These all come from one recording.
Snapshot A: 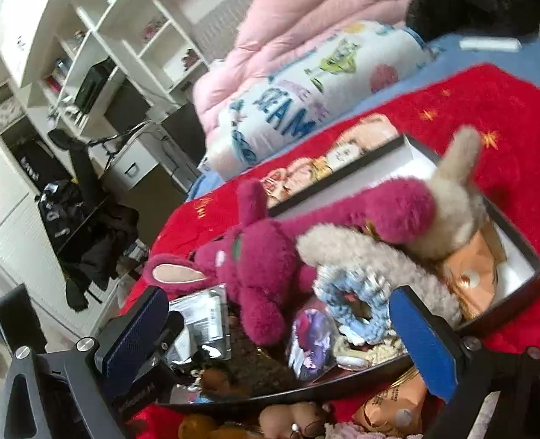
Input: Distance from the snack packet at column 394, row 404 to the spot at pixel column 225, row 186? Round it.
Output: approx. 21 inches
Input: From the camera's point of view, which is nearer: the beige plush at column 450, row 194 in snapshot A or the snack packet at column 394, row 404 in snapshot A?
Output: the snack packet
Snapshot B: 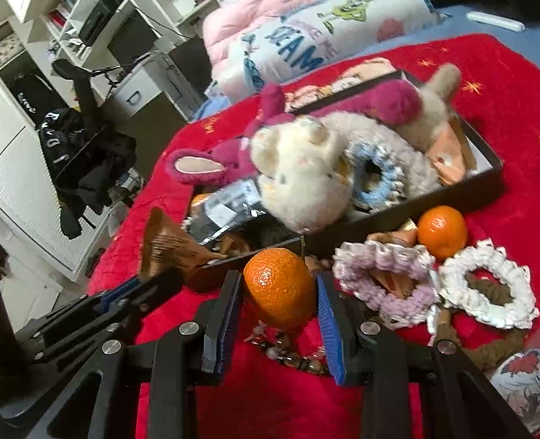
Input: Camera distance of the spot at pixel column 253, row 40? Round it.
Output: approx. 26 inches
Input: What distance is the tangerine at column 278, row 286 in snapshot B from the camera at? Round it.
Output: approx. 4 inches
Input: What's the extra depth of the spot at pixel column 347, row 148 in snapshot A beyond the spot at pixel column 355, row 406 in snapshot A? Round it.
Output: approx. 10 inches
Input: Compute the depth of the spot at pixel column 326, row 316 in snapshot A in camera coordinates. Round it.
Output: approx. 7 inches
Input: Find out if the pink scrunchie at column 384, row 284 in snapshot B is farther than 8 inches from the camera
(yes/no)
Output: no
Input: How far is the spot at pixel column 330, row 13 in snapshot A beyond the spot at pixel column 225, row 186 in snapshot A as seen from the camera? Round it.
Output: approx. 3 inches
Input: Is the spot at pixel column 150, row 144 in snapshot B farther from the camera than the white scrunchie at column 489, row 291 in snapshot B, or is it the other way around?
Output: the spot at pixel column 150, row 144 in snapshot B
